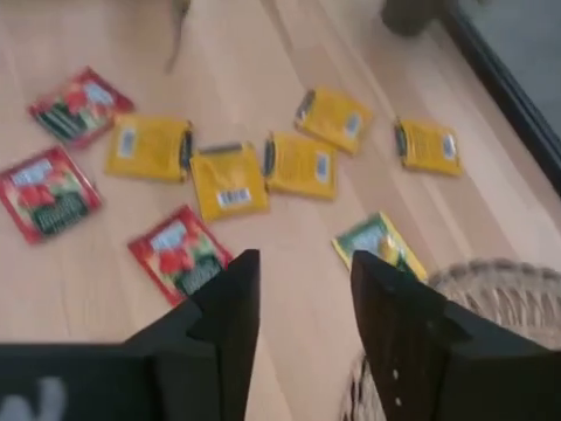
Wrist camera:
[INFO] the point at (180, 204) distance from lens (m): 0.349
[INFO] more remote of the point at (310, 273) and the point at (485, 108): point at (485, 108)
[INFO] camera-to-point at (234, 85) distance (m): 0.412
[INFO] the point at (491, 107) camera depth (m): 0.478
